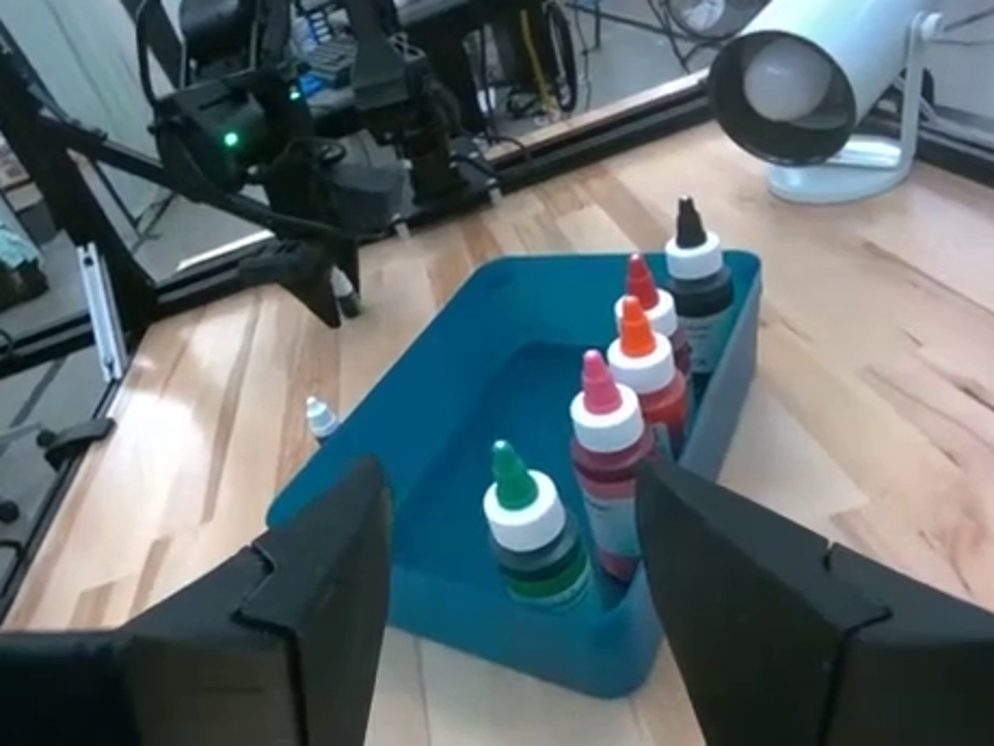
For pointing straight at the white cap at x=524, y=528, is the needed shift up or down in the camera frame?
Move the hand down.
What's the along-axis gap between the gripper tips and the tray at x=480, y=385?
The tray is 0.351 m ahead.
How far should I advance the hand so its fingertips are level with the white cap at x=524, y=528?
Around 0.117 m forward.
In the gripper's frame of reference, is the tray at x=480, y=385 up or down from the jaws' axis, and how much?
It's 0.129 m down.
